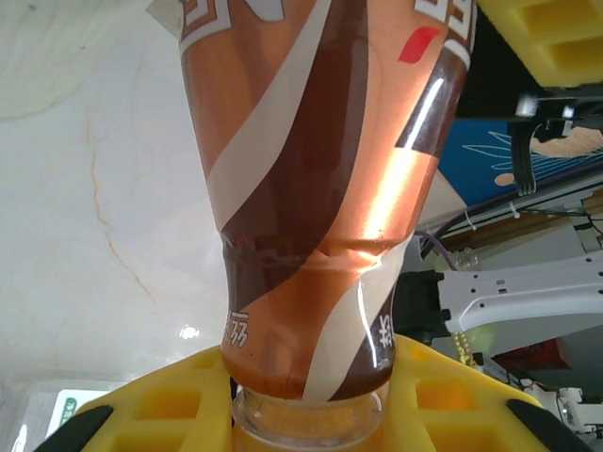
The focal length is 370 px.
<question>depth from camera for the spot at pixel (33, 153)</question>
<answer>29.4 centimeters.</answer>
<question>depth from camera for the spot at pixel (135, 391)</question>
<answer>6.9 centimeters.</answer>
<question>depth from camera for the spot at pixel (46, 96)</question>
<answer>28.4 centimeters.</answer>
<question>depth from camera for the spot at pixel (248, 172)</question>
<answer>6.0 centimeters.</answer>
<question>depth from camera for the spot at pixel (82, 214)</question>
<answer>30.8 centimeters.</answer>
